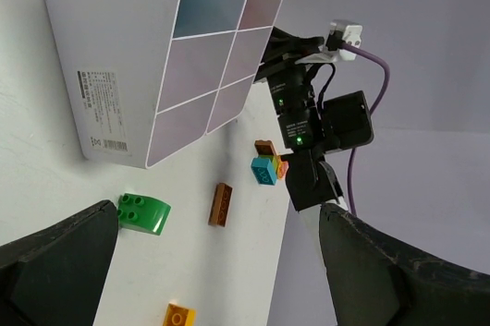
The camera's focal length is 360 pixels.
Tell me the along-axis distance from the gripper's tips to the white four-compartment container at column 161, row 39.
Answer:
I'd say 0.130m.
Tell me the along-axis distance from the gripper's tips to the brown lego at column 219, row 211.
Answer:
I'd say 0.215m.
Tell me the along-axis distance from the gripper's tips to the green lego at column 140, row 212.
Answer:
I'd say 0.109m.
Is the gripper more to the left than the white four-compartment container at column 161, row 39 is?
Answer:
no
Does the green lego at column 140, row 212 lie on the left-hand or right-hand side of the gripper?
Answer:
Left!
